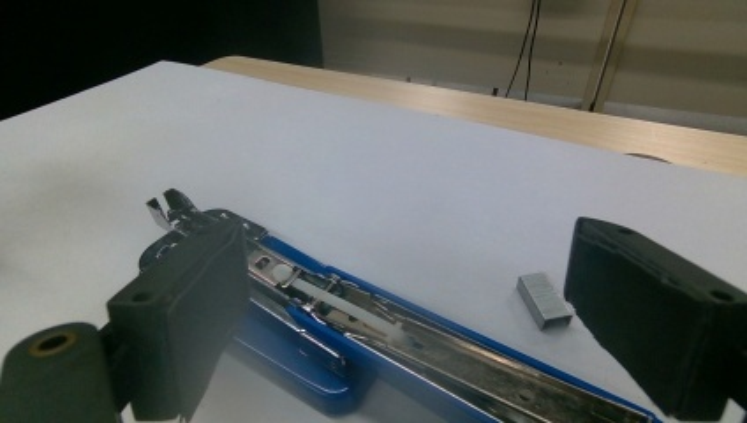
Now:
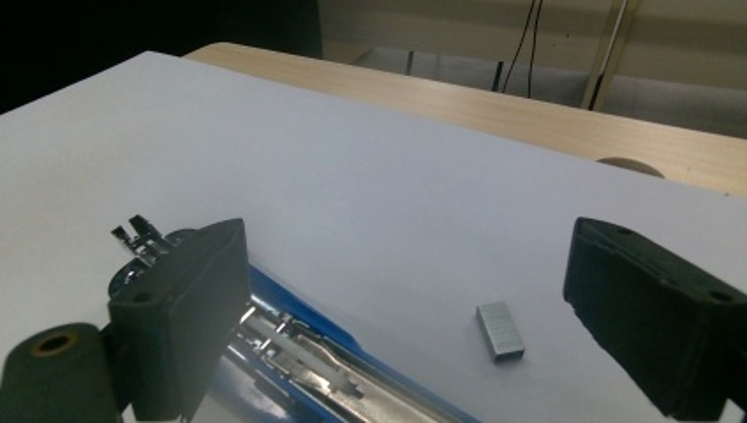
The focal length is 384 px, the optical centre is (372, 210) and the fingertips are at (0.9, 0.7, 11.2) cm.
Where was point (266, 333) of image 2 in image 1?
[314, 294]
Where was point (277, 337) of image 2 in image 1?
[326, 296]
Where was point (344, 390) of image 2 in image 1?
[403, 342]
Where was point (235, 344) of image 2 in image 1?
[280, 305]
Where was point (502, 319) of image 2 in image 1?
[545, 287]
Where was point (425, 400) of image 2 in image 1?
[490, 348]
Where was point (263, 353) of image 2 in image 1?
[313, 311]
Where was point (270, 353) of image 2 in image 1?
[320, 311]
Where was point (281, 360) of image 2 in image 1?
[332, 317]
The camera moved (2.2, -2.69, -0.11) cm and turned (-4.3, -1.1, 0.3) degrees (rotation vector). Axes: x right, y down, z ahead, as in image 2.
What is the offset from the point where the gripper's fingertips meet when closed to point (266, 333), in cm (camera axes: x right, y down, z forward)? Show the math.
In image 1: (314, 294)
Lens distortion: small
Corrected for the turn = (314, 294) rotated by (4.3, 1.1, -0.3) degrees = (323, 264)
Disparity in y = 264 − 333 = -69 px
Pixels from centre = 264 − 210 = 54 px
Depth = (focal length × move down − pixels from centre × move ahead) ÷ disparity = (384 × (-2.69) − 54 × (-0.11)) ÷ (-69) = (-1032.96 − (-5.94)) ÷ (-69) = -1027.02 ÷ (-69) = 14.9 cm
Right of the camera = (x − centre x) × depth ÷ focal length = (266 − 372) × 14.9 ÷ 384 = -4.1 cm
Down from the camera = (y − centre y) × depth ÷ focal length = (333 − 210) × 14.9 ÷ 384 = 4.8 cm
From the fingertips = (right, down, depth) − fingertips = (-4.1, 4.8, 14.9) − (0.9, 0.7, 11.2) = (-5.0, 4.1, 3.7) cm
Would the fingertips close on that exact spot? no
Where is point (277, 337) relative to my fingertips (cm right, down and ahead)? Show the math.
In image 1: (326, 296)
Lens distortion: small
Corrected for the turn = (326, 296) rotated by (4.3, 1.1, -0.3) degrees = (334, 266)
Disparity in y = 266 − 337 = -71 px
Pixels from centre = 266 − 210 = 56 px
Depth = (focal length × move down − pixels from centre × move ahead) ÷ disparity = (384 × (-2.69) − 56 × (-0.11)) ÷ (-71) = (-1032.96 − (-6.16)) ÷ (-71) = -1026.8 ÷ (-71) = 14.5 cm
Right of the camera = (x − centre x) × depth ÷ focal length = (277 − 372) × 14.5 ÷ 384 = -3.6 cm
Down from the camera = (y − centre y) × depth ÷ focal length = (337 − 210) × 14.5 ÷ 384 = 4.8 cm
From the fingertips = (right, down, depth) − fingertips = (-3.6, 4.8, 14.5) − (0.9, 0.7, 11.2) = (-4.5, 4.1, 3.3) cm
Would the fingertips close on that exact spot? no
